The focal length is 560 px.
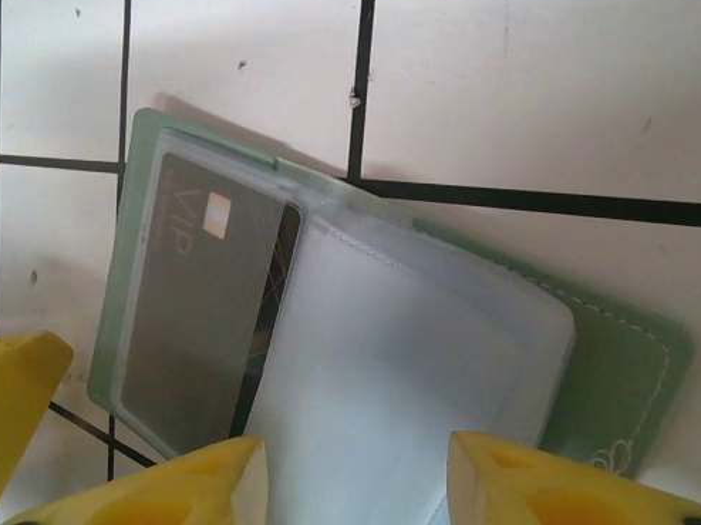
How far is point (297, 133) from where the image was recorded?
5.74 inches

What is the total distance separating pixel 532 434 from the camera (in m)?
0.110

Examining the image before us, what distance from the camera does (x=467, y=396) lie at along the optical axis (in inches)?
4.62

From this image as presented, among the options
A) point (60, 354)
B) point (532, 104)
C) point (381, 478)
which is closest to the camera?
point (532, 104)

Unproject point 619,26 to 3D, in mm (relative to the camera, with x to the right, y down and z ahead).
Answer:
(48, -42, 100)

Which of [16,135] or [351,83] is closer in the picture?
[351,83]

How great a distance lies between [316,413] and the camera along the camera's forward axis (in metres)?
0.142

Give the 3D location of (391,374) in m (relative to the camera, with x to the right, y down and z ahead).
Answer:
(0.009, 0.025, 0.128)

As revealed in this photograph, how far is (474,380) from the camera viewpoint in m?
0.116

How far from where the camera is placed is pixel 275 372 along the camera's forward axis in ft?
0.493

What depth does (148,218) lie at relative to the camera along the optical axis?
18.2 cm

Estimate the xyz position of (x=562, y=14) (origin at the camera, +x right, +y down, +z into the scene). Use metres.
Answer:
(0.040, -0.047, 0.106)

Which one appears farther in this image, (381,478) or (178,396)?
(178,396)

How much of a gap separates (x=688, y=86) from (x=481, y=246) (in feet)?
0.152

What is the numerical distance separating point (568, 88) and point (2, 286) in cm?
25.4

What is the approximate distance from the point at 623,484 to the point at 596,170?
0.187ft

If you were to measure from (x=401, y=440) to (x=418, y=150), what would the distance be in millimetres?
65

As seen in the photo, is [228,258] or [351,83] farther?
[228,258]

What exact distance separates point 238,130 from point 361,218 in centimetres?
5.2

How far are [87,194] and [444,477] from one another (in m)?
0.163

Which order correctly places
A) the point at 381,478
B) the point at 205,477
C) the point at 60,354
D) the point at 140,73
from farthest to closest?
the point at 60,354
the point at 140,73
the point at 381,478
the point at 205,477

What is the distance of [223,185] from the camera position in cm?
15.9

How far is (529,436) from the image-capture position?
0.110 metres
